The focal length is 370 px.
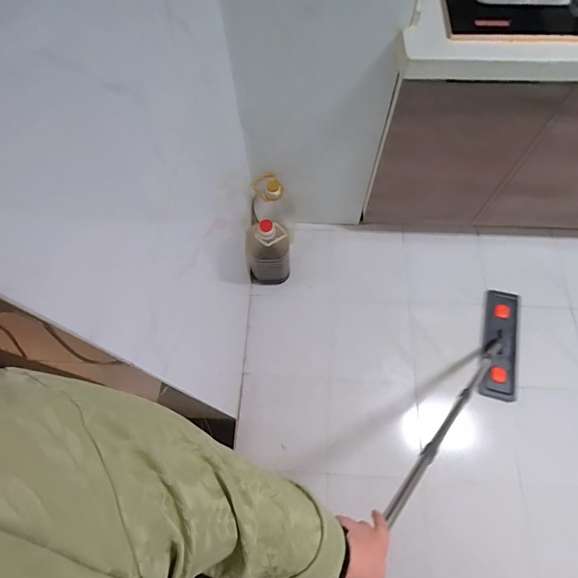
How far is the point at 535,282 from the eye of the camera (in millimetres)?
1464

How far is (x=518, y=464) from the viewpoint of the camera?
1.21 meters

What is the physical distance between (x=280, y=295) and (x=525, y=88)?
99.1 cm

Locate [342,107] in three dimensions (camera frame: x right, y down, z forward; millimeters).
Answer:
(161, -548, 1129)

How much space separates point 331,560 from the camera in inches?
15.33

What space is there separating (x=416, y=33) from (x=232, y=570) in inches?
40.25

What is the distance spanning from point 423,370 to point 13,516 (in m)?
1.42

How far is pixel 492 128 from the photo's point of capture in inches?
41.65

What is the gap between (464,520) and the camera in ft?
3.77

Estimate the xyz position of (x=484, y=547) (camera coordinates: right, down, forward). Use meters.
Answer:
(0.578, 0.765, 1.108)

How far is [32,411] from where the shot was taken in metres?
0.16

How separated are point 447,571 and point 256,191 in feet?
4.34

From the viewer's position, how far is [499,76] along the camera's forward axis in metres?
0.87

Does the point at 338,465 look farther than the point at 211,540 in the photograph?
Yes

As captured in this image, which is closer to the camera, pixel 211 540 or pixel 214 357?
pixel 211 540

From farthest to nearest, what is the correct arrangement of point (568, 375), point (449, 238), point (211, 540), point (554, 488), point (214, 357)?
point (449, 238)
point (568, 375)
point (554, 488)
point (214, 357)
point (211, 540)

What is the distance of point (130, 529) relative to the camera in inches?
7.08

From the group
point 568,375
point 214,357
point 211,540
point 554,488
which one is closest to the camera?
point 211,540

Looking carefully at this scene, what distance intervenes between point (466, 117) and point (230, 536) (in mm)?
1136

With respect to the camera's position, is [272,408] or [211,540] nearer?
[211,540]

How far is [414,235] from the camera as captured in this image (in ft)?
5.22

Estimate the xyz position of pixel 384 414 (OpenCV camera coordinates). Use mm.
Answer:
(325, 428, 1276)

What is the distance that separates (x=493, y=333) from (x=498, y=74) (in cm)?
87.4
